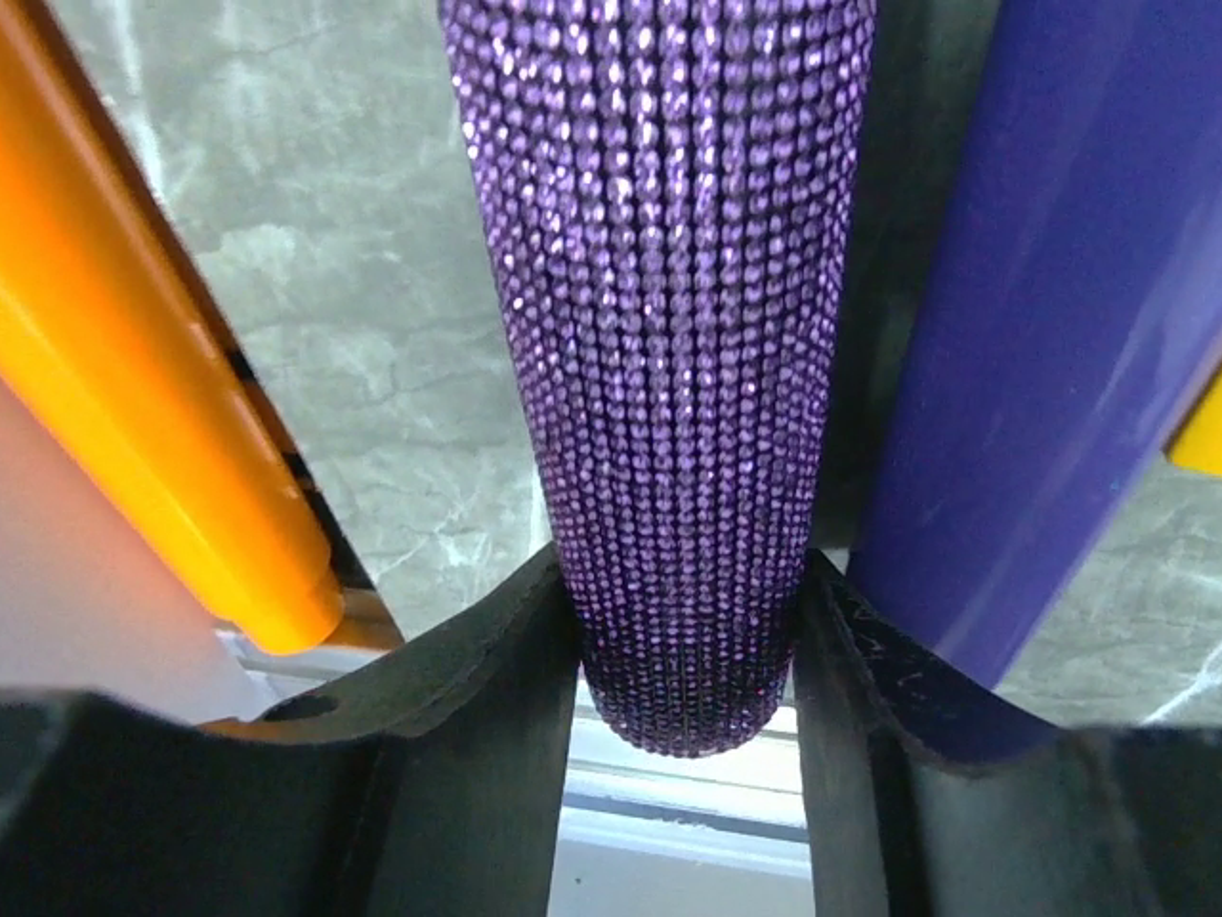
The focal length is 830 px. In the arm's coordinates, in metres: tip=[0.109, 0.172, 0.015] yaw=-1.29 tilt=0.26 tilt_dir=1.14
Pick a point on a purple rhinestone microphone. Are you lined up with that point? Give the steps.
Purple rhinestone microphone: at (661, 113)
Where the gripper would land: (695, 560)
Gap right in the picture ~ 0.006 m (measured parallel to the ground, though from here the point appears left of the landing spot)
Gap up in the picture ~ 0.088 m
Picture right, in the arm's axes = (cos(yaw), sin(yaw)) = (cos(-1.29), sin(-1.29)) = (0.277, -0.961)
Picture up, in the arm's axes = (-sin(yaw), cos(yaw)) = (0.961, 0.277)
Move = gap right * picture right + gap up * picture up = 0.006 * (0.277, -0.961) + 0.088 * (0.961, 0.277) = (0.086, 0.019) m
Target = tip + move = (0.109, 0.172) + (0.086, 0.019) = (0.195, 0.191) m
Distance to move = sqrt(0.086**2 + 0.019**2) = 0.088 m
Lined up (within 0.02 m)? 0.088 >= 0.02, so no
